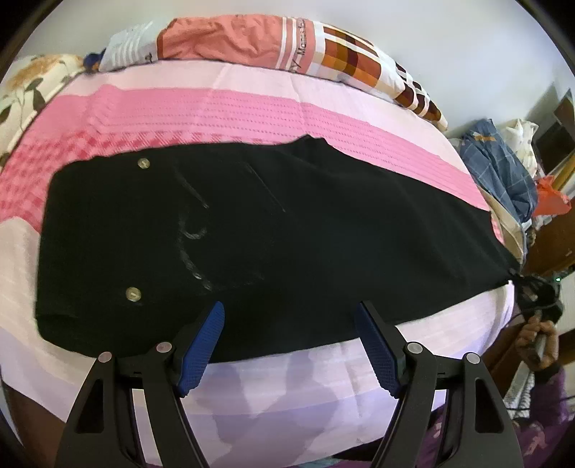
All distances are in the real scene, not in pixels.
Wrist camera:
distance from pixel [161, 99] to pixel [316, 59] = 33.6 centimeters.
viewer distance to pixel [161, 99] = 24.5 centimeters.
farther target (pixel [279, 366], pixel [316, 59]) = Pixel [316, 59].
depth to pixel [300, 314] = 16.6 centimeters.
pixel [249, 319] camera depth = 15.1 centimeters.
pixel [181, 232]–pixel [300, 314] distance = 11.1 centimeters.
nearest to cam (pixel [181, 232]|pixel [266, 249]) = Pixel [181, 232].
